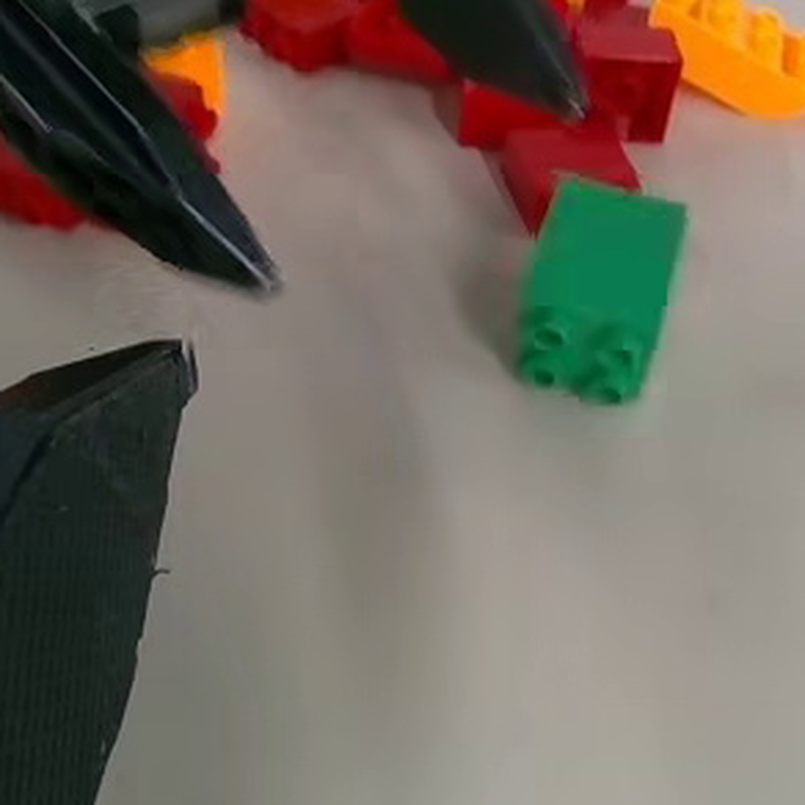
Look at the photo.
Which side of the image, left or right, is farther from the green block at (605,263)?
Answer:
left
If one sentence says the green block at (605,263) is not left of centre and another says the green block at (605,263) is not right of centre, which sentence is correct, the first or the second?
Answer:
the first
